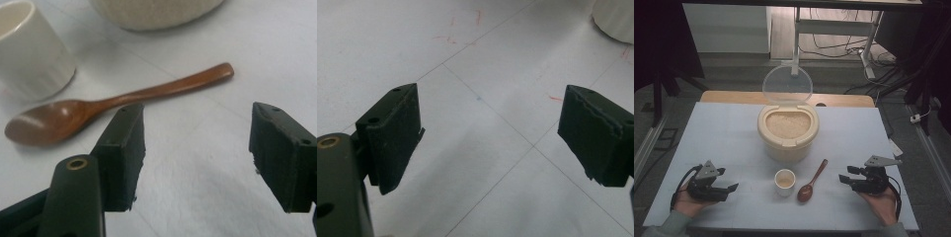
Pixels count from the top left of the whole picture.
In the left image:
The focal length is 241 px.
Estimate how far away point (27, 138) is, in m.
0.188
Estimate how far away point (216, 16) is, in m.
0.246
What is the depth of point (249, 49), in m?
0.209
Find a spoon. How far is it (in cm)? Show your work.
Location: (108, 105)
Opposite edges: (7, 136), (233, 71)
Size in pixels = √((233 - 7)² + (136 - 71)²) = 235 px
Real size ≈ 19.0 cm
Depth = focal length × real size / size in pixels = 241 × 19.0 / 235 = 19.5 cm
